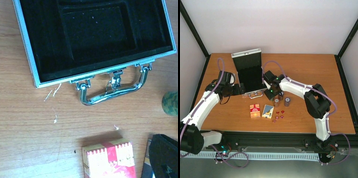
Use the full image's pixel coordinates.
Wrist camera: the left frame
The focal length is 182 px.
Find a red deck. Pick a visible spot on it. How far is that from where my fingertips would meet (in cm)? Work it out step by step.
Where the fingertips would meet: at (66, 145), depth ≈ 9.5 cm
Red deck: at (111, 165), depth ≈ 22.9 cm
Forward = object depth − fingertip depth = 22.9 − 9.5 = 13.4 cm
Right of the fingertips ≈ 5.8 cm
Down from the fingertips ≈ 7.4 cm
Distance = √(forward² + right² + down²) = √(13.4² + 5.8² + 7.4²) = 16.4 cm
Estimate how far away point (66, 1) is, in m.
0.237
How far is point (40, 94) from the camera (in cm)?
23.1
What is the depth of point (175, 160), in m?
0.073
